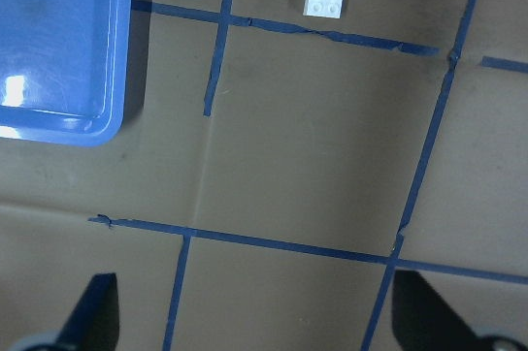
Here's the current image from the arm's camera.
- Seen from my wrist camera, is the tray located at <13, 13> above or below my line, and how far, in centimeters?
= up 13.7
- How far left or right should I steer the arm to line up with the tray located at <13, 13>, in centimeters?
= left 21.8
- How far forward of the tool tip is the tray located at <13, 13>, along the tool axis, in centimeters? Digits only.
= 29.9
